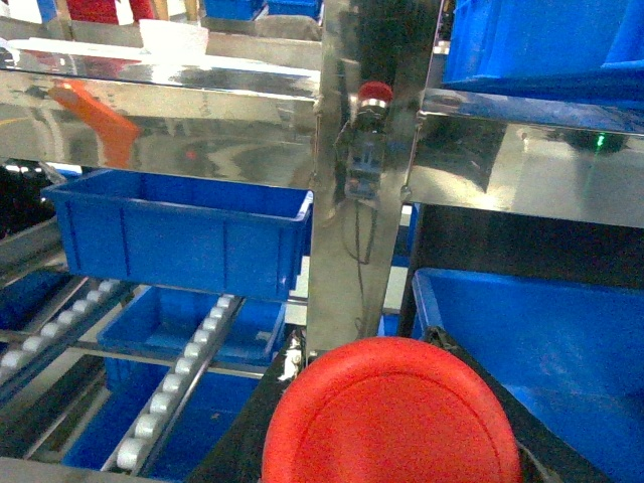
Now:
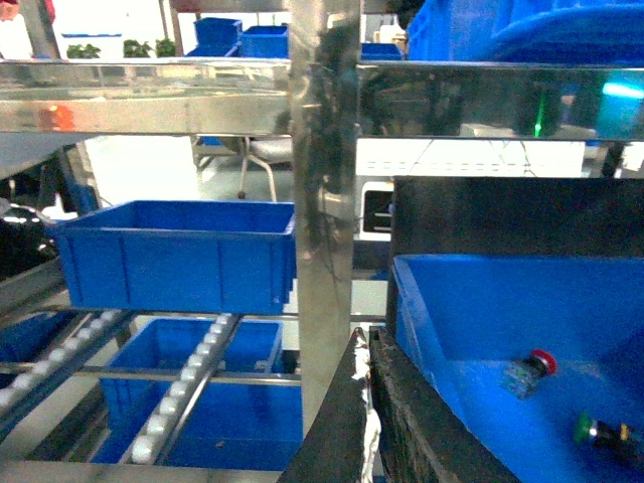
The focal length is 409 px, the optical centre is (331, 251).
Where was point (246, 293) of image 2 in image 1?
[250, 277]
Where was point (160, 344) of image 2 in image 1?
[162, 306]
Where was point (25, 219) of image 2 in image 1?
[27, 169]
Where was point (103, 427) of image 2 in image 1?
[102, 384]
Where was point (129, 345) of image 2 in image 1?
[131, 306]
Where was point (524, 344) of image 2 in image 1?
[545, 372]
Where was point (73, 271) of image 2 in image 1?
[71, 237]
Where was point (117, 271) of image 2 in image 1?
[116, 241]
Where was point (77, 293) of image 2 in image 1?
[75, 260]
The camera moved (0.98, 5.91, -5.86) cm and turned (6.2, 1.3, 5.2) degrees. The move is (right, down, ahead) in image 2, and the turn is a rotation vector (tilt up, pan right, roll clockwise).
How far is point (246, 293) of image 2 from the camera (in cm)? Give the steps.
Same point in image 1: (250, 277)
Lens distortion: small
Corrected for the turn = (250, 277) rotated by (-6.2, -1.3, -5.2) degrees = (244, 330)
Disparity in y = 330 - 293 = 37 px
Pixels from centre = 330 - 251 = 79 px
Depth = (focal length * move down - pixels from centre * move ahead) / disparity = (409 * 5.91 - 79 * (-5.86)) / 37 = (2417.19 - (-462.94)) / 37 = 2880.13 / 37 = 77.8 cm
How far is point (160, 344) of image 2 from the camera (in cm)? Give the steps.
Same point in image 1: (162, 306)
Lens distortion: small
Corrected for the turn = (162, 306) rotated by (-6.2, -1.3, -5.2) degrees = (155, 369)
Disparity in y = 369 - 344 = 25 px
Pixels from centre = 369 - 251 = 118 px
Depth = (focal length * move down - pixels from centre * move ahead) / disparity = (409 * 5.91 - 118 * (-5.86)) / 25 = (2417.19 - (-691.48)) / 25 = 3108.67 / 25 = 124.3 cm
